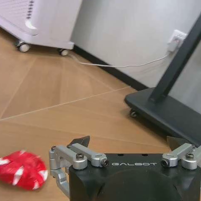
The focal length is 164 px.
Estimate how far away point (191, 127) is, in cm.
66.9
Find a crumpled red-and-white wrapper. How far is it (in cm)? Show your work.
Position in the image: (19, 169)
Endpoints: (13, 185), (25, 151)
Size in the image = sqrt((25 - 13)^2 + (185 - 151)^2) = 36 px
Actual size: about 6.2 cm
Depth = focal length * actual size / size in the image = 164 * 6.2 / 36 = 28.2 cm
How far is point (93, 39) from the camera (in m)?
1.194
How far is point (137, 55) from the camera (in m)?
1.072
